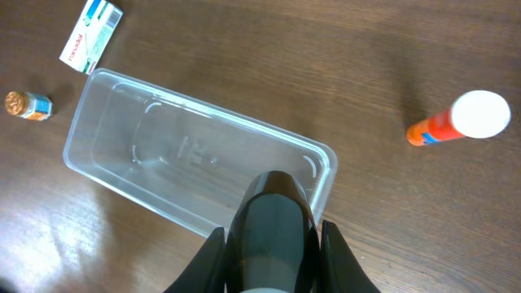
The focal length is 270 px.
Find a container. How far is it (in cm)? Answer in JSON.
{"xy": [176, 151], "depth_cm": 40.3}
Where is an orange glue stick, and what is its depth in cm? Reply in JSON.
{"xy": [476, 118], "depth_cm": 19.1}
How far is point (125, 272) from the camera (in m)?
0.41
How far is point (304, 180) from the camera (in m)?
0.35
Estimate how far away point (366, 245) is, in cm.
32.9
